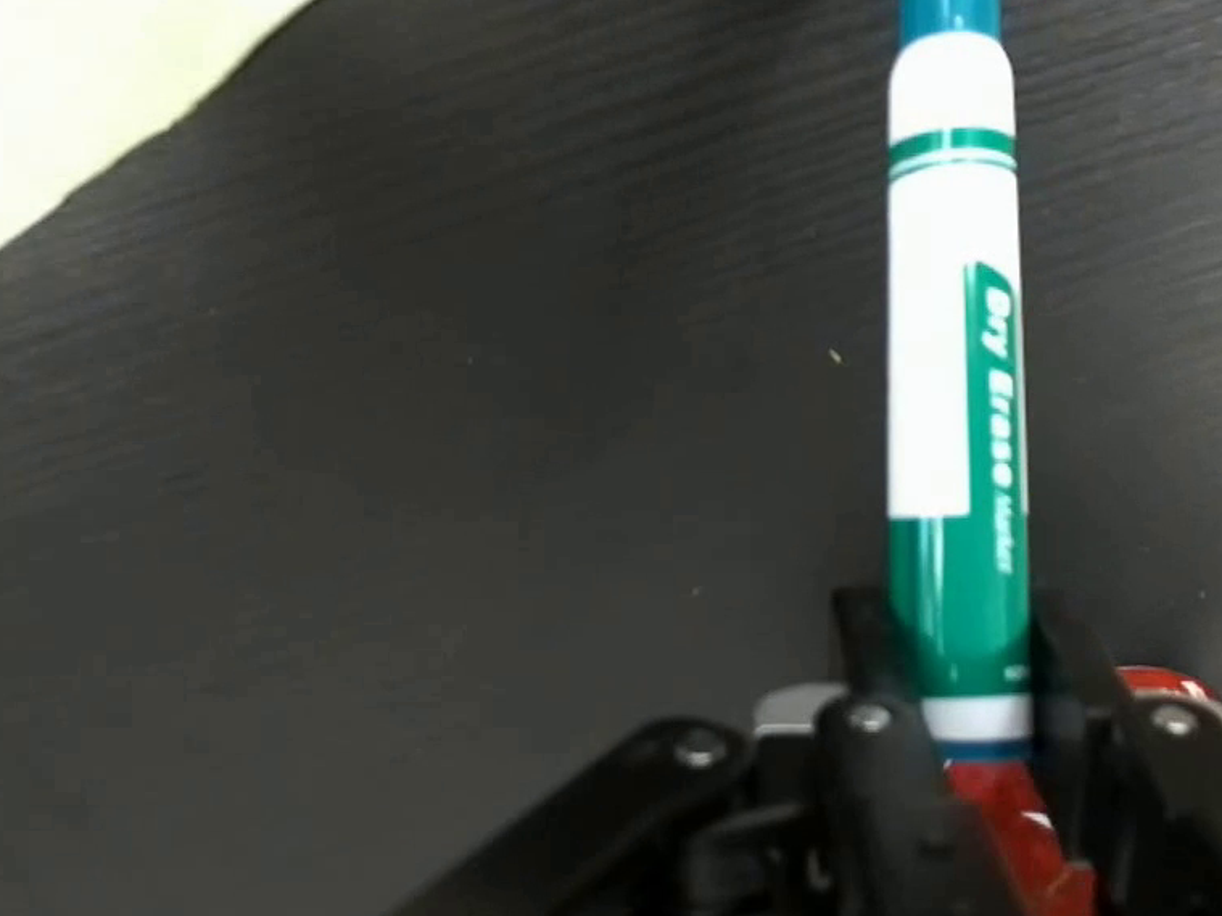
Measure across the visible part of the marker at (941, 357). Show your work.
Physical size ≈ 1.7 cm
Endpoints: (889, 358), (1021, 357)
Apparent size = √((1021 − 889)² + (358 − 357)²) = 132 px
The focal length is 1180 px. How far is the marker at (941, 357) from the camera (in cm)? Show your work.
Depth = focal length × physical size ÷ apparent size = 1180 × 1.7 ÷ 132 = 15.2 cm
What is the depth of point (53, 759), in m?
0.239
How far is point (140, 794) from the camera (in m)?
0.249
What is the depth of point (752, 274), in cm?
21.6
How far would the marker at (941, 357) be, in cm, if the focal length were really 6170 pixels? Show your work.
Depth = focal length × physical size ÷ apparent size = 6170 × 1.7 ÷ 132 = 79.5 cm
